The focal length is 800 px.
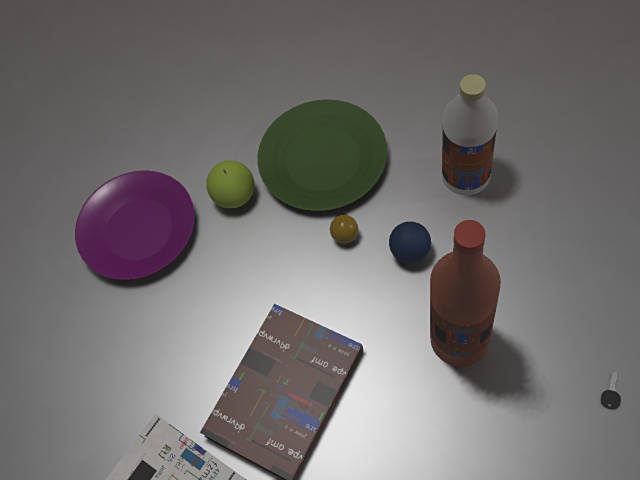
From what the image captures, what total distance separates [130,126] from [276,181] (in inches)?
10.60

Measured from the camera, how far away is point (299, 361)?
1028 millimetres

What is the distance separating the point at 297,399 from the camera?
1.006 meters

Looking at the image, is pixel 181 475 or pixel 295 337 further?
pixel 295 337

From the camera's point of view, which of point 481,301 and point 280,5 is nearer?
point 481,301

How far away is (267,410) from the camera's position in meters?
1.004

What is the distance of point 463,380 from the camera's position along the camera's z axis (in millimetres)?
1015

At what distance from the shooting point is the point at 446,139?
1039 millimetres

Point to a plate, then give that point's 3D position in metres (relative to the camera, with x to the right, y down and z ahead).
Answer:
[322,155], at (0.004, -0.125, 1.186)

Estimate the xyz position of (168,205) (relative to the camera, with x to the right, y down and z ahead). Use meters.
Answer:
(-0.222, -0.051, 1.177)

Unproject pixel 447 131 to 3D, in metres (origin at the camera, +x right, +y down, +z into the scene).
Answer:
(0.162, -0.138, 1.021)

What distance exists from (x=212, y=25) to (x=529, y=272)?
26.03 inches

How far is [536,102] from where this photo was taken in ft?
3.891

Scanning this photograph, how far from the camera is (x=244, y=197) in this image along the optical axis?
1.133m

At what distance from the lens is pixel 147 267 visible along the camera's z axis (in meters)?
1.126

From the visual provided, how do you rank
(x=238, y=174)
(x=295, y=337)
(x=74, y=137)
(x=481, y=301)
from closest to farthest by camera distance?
(x=481, y=301), (x=295, y=337), (x=238, y=174), (x=74, y=137)

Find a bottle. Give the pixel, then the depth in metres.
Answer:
[463,298], 0.844 metres

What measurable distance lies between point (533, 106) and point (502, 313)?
332 mm

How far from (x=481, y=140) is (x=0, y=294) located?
2.320 feet
